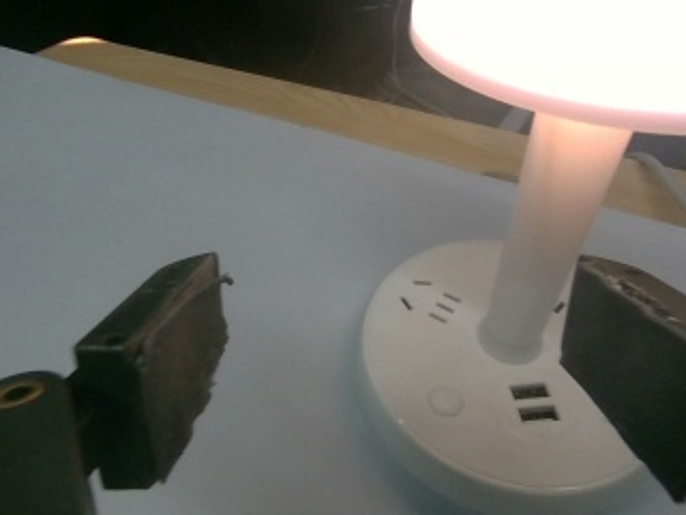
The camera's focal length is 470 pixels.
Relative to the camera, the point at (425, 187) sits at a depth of 11.9in.
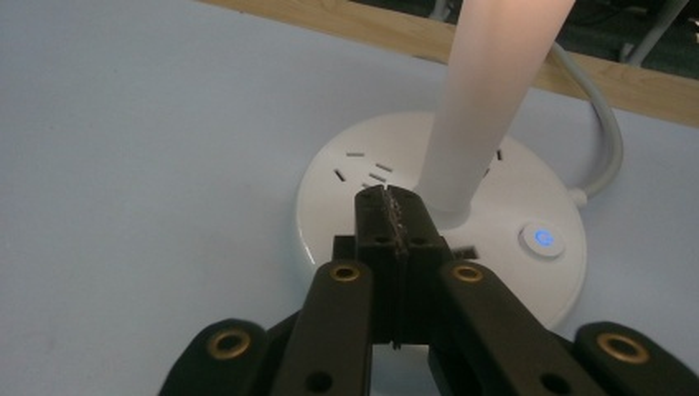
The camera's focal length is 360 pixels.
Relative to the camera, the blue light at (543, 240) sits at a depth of 5.4in.
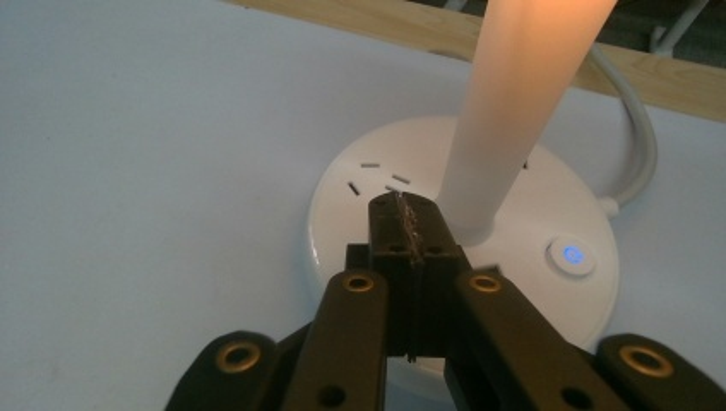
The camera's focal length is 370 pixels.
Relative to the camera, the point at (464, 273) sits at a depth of 3.0in.
